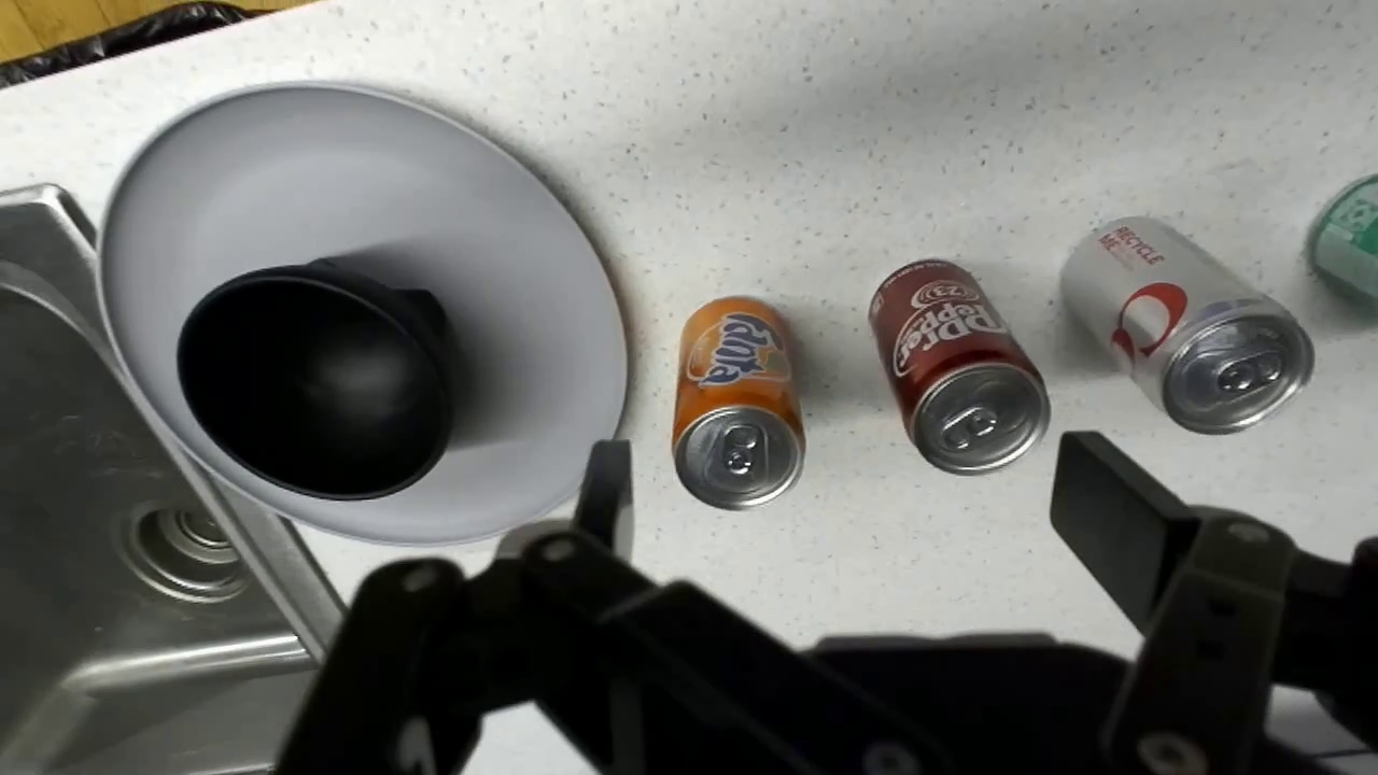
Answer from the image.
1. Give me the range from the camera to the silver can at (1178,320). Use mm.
300 millimeters.
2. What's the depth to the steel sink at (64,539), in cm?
67.5 centimeters.
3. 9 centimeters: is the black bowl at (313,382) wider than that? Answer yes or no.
Yes.
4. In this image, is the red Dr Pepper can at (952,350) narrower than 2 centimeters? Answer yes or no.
No.
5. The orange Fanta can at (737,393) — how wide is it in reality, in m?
0.052 meters.
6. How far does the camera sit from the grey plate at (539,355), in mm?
417 millimeters.
